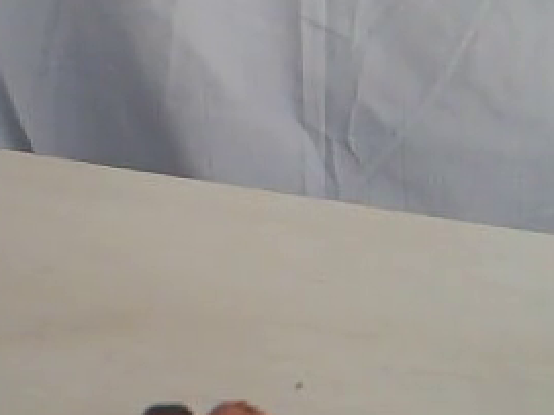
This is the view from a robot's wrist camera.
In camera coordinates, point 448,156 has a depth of 0.819 metres.
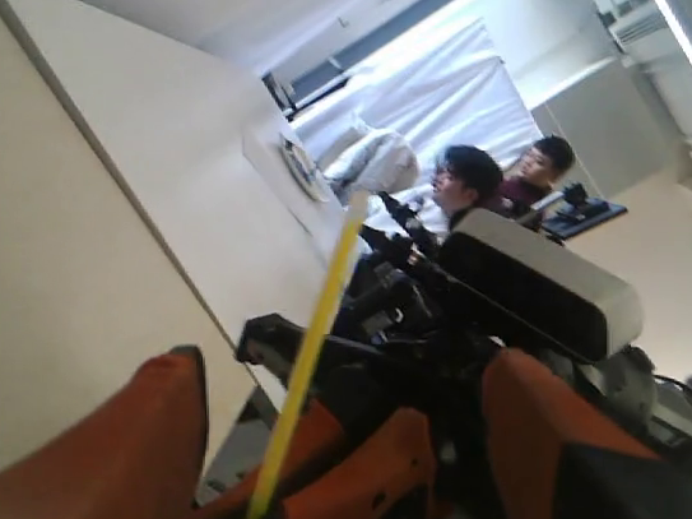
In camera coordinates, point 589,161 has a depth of 4.843 metres.
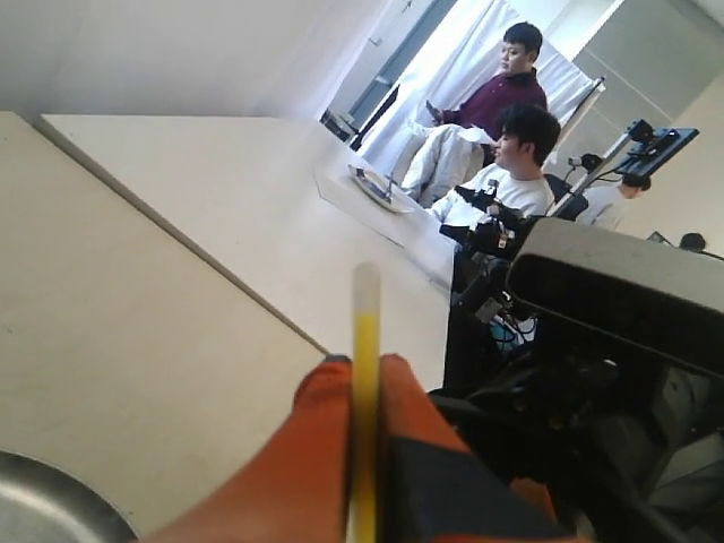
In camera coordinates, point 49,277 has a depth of 0.567 metres.
